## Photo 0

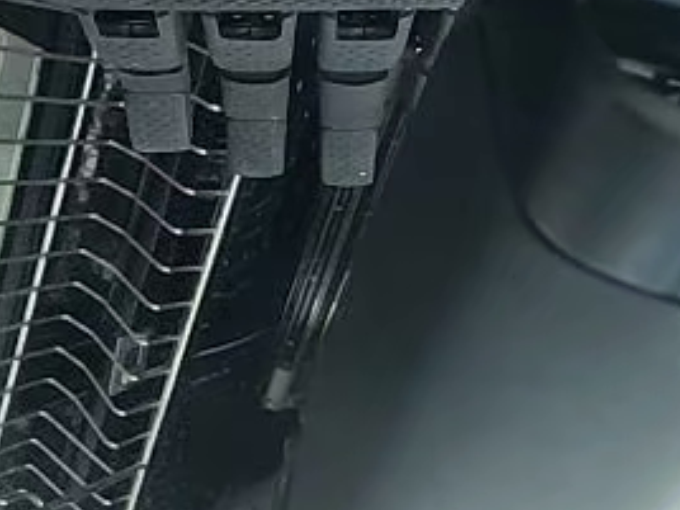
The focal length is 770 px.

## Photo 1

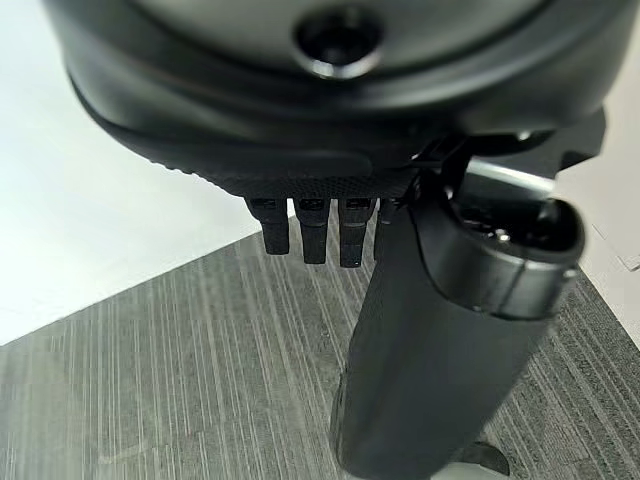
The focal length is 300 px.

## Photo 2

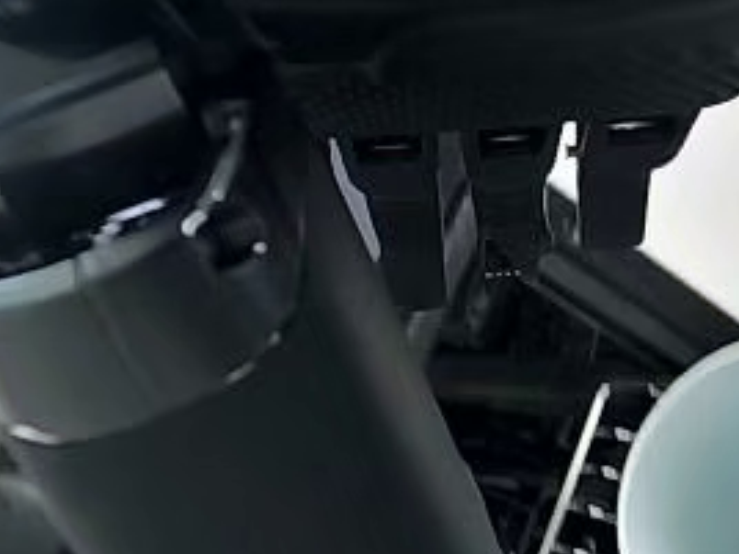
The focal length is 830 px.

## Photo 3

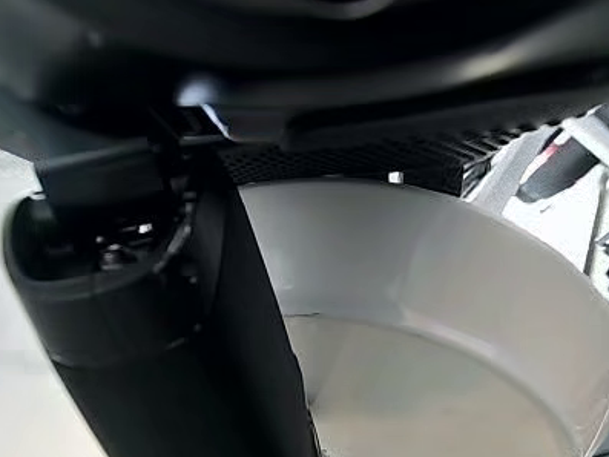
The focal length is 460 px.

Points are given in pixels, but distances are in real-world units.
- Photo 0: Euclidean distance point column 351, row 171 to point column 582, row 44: 131 mm
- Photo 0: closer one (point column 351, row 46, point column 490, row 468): Point column 490, row 468
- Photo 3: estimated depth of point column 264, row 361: 64 mm
